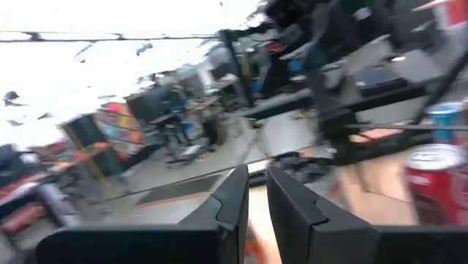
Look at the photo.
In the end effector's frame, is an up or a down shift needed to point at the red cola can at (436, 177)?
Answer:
down
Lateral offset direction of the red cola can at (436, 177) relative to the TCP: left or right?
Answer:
right
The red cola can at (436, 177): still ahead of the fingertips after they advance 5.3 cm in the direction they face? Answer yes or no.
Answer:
yes
